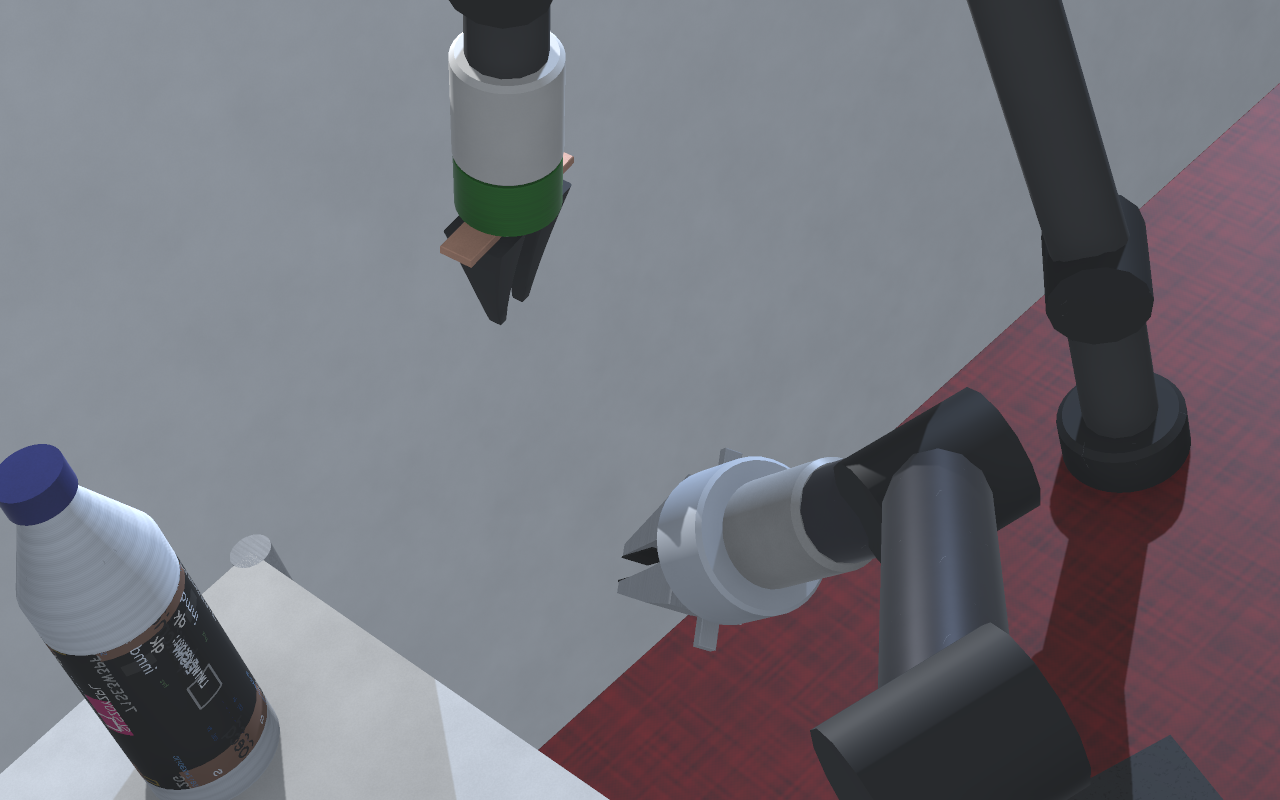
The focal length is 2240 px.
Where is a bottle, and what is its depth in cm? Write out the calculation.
Position in the image: (134, 633)
Opposite edges: (62, 666), (191, 580)
Apparent size = √((191 - 62)² + (666 - 580)²) = 155 px
True size ≈ 6.0 cm
Distance from the camera = focal length × true size / apparent size = 2240 × 6.0 / 155 = 86.7 cm
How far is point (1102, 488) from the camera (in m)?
1.345
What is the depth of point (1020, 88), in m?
1.152
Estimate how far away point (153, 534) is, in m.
0.880
